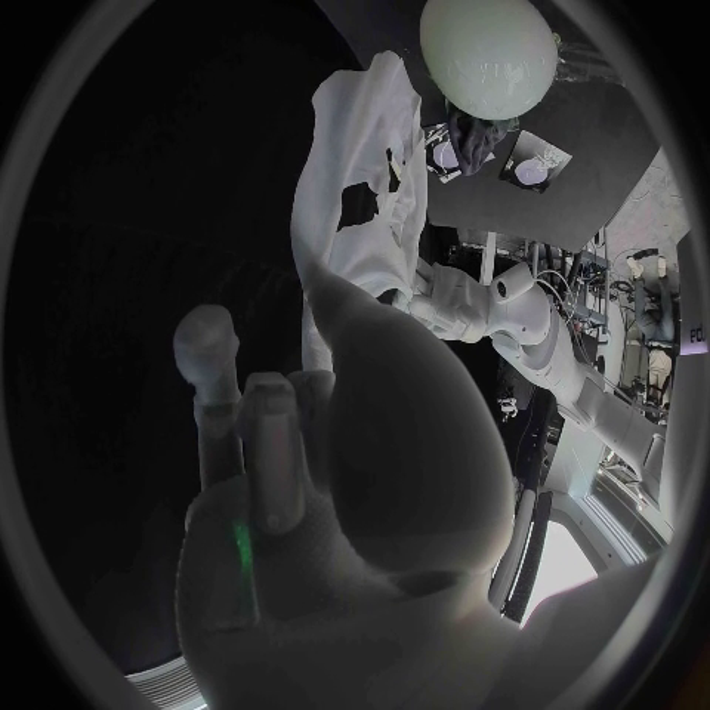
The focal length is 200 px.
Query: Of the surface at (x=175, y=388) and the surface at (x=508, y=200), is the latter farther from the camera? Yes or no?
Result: Yes.
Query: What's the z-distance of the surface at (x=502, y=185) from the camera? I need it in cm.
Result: 36.9 centimetres.
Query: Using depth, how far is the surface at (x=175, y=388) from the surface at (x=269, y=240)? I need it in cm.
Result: 35.4 centimetres.
